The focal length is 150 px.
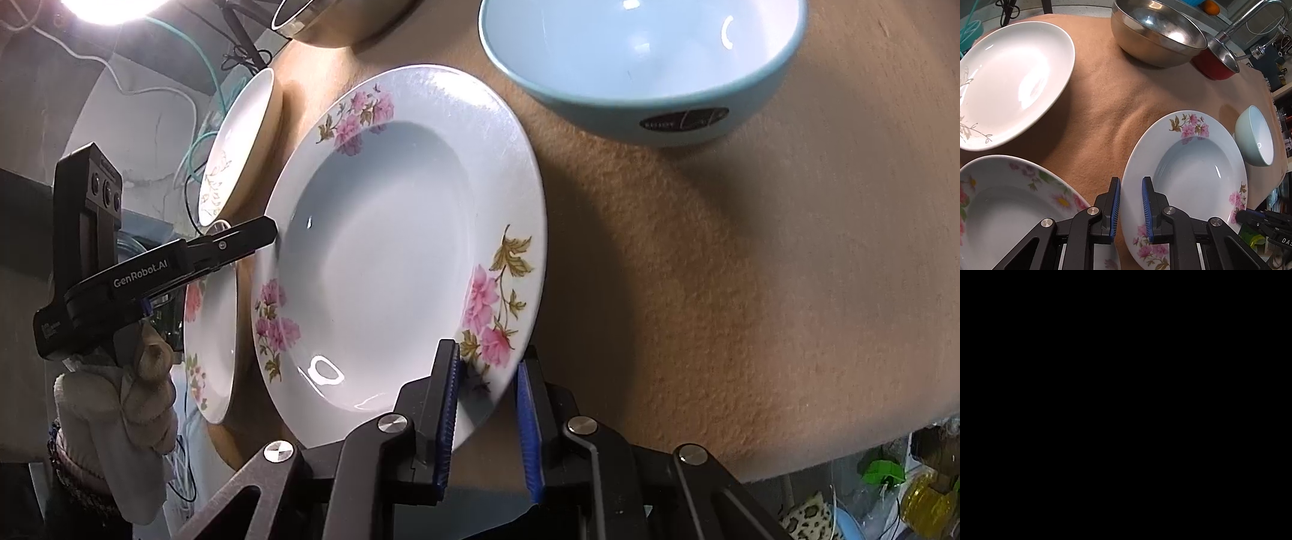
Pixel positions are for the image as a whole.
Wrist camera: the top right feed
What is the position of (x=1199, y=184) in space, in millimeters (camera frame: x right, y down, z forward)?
(82, 54, 149)

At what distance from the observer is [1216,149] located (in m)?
0.16

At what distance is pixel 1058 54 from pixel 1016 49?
70mm

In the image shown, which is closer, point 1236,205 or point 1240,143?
point 1236,205

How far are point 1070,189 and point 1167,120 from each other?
0.328 feet

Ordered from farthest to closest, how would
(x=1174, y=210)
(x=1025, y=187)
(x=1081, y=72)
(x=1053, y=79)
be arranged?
(x=1081, y=72), (x=1053, y=79), (x=1025, y=187), (x=1174, y=210)

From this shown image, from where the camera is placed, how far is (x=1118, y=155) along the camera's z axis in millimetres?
147

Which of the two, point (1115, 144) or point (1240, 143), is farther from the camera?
point (1240, 143)

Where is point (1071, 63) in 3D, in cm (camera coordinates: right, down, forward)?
(-5.1, -6.7, 12.5)

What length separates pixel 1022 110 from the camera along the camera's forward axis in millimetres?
123

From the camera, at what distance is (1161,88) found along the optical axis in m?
0.19

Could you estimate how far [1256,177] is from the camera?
0.22 meters

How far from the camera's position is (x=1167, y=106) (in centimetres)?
18.6

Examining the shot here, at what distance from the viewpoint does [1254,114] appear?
20.1 centimetres

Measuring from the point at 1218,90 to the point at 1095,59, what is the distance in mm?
233

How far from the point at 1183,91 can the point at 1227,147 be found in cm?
10.3

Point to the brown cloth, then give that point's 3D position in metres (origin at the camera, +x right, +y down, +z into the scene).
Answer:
[1104,111], at (-0.022, -0.024, 0.156)

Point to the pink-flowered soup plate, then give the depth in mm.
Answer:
[1186,173], 146 mm

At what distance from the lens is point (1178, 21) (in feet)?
0.62
